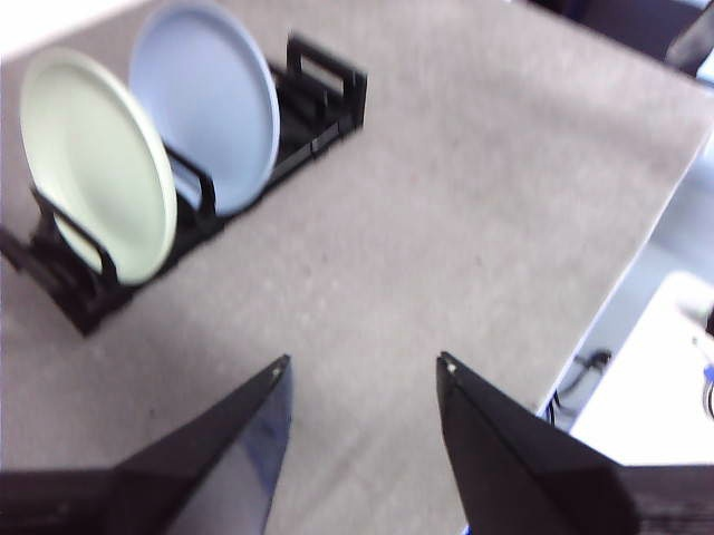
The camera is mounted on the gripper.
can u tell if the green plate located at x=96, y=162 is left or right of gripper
Left.
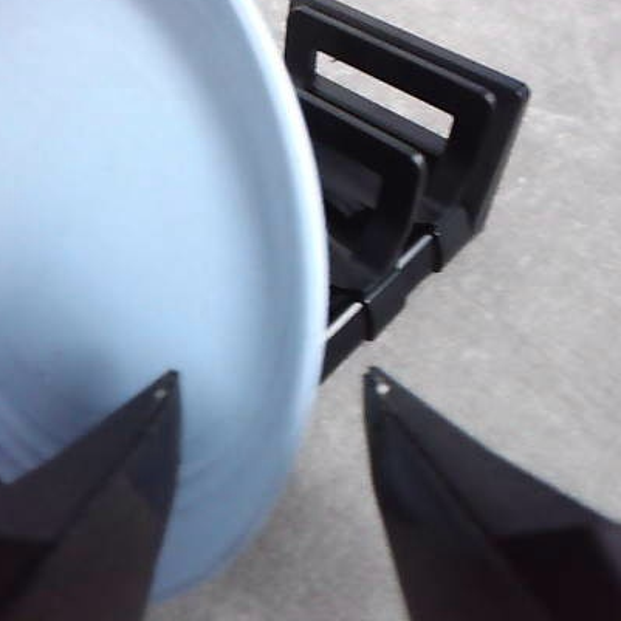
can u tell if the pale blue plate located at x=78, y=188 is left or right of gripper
Left.
